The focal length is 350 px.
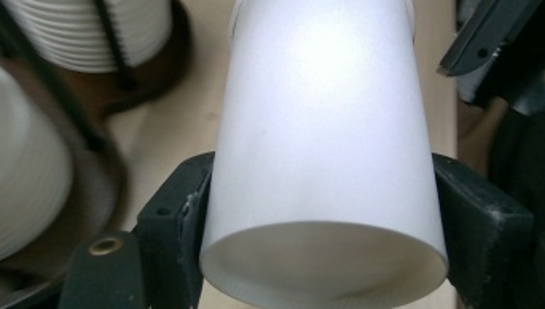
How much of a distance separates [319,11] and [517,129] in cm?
29.5

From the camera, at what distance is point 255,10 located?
9.1 cm

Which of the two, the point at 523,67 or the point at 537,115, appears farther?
the point at 523,67

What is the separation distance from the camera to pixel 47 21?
0.159m

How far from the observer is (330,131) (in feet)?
0.218

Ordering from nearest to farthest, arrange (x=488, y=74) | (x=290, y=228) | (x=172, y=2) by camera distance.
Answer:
(x=290, y=228)
(x=172, y=2)
(x=488, y=74)

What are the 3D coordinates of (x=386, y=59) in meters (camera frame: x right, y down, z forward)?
(0.026, -0.022, 0.078)

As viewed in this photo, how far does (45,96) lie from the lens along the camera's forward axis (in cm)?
17.9

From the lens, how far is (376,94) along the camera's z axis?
7.2cm

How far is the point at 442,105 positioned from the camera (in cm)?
22.9

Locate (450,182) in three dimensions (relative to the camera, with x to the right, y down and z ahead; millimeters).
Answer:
(40, 6, 76)

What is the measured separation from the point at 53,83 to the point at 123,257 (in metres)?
0.094

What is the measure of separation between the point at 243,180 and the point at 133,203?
4.84 inches

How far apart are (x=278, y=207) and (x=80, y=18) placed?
0.482 feet

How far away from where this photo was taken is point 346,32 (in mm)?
78

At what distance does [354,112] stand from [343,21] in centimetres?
2.5

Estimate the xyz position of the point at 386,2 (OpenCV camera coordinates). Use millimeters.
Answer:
(30, -39, 88)

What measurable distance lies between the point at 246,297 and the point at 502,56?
434 mm

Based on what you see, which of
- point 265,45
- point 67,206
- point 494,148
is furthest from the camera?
point 494,148

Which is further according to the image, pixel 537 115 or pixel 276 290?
pixel 537 115

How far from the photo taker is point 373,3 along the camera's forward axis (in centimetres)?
8.5

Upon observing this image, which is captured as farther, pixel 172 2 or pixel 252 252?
pixel 172 2

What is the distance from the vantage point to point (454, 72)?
0.360ft
